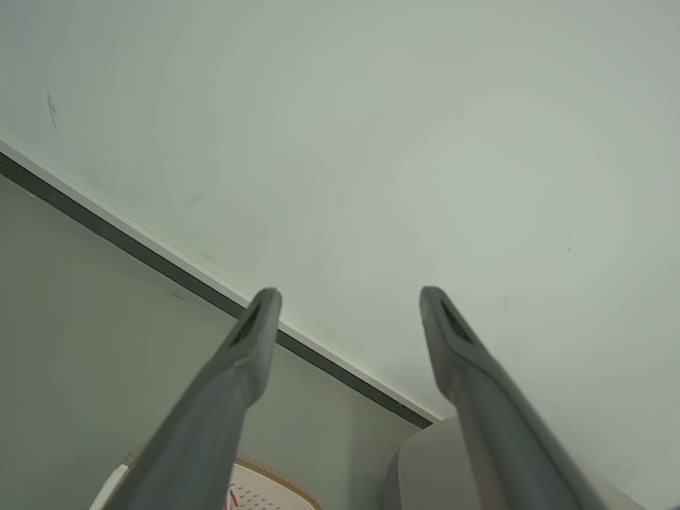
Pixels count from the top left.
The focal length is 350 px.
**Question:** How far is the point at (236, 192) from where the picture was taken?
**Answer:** 0.632 m

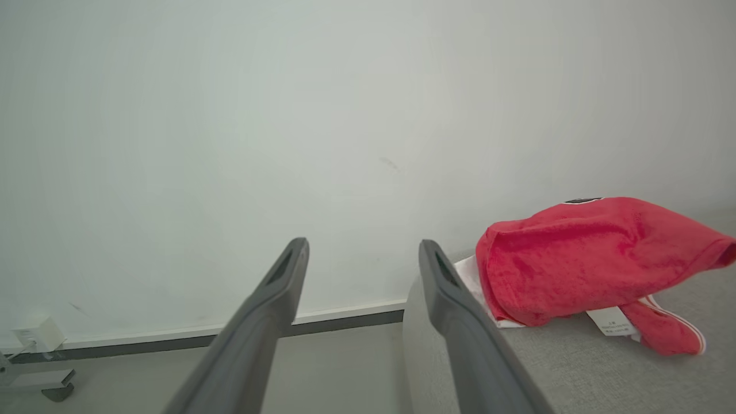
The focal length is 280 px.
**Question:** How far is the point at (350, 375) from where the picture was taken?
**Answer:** 0.654 m

